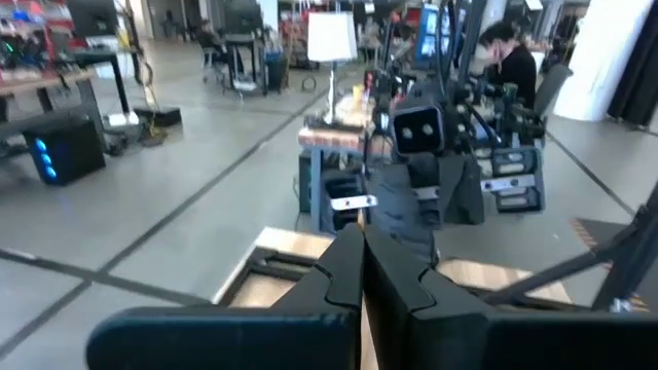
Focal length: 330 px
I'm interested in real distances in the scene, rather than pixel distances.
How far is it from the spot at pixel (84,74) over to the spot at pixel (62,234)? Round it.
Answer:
roughly 1.6 m
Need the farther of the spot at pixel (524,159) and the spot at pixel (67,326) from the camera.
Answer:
the spot at pixel (67,326)
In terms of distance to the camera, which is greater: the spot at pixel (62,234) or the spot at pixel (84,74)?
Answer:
the spot at pixel (84,74)
